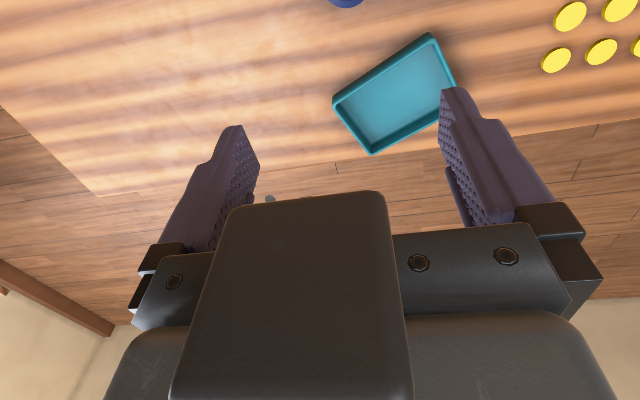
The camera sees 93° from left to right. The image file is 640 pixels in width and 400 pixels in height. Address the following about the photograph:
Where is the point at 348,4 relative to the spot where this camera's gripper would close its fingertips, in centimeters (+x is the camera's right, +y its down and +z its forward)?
(2.0, -17.3, 16.8)

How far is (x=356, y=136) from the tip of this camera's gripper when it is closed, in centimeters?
30.7

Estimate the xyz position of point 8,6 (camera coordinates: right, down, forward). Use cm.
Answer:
(-38.0, -23.6, 37.1)

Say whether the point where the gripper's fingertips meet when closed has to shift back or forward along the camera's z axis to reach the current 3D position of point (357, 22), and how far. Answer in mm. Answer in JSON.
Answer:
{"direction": "forward", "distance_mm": 214}

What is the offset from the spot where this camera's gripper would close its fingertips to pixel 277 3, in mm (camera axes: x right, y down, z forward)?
(-60, -196, 203)

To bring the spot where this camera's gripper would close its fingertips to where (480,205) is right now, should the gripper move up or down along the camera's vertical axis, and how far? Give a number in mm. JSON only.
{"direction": "down", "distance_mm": 36}

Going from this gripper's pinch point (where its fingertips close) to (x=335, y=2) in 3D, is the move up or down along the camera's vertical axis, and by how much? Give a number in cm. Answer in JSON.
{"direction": "up", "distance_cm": 17.5}

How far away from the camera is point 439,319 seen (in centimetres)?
5.9

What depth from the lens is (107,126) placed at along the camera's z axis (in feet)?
1.611

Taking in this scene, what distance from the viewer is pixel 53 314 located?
2731 mm

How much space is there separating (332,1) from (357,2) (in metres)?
0.026

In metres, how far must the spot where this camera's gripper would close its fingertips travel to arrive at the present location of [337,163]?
1.380

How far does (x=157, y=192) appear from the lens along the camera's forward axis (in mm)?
1728

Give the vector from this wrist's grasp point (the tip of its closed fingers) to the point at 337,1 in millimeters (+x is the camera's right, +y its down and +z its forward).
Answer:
(8, -174, 166)

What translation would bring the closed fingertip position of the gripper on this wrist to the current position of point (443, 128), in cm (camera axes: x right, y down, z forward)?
(4.5, 0.2, -1.8)

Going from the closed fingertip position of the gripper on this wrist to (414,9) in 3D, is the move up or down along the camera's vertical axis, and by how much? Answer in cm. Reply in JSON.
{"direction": "up", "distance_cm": 18.8}

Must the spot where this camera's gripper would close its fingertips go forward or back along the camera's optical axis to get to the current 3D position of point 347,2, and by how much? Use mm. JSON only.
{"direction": "forward", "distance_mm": 166}

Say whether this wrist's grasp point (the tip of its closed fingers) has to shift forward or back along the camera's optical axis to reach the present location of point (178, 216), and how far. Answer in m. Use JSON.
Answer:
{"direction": "back", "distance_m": 0.042}
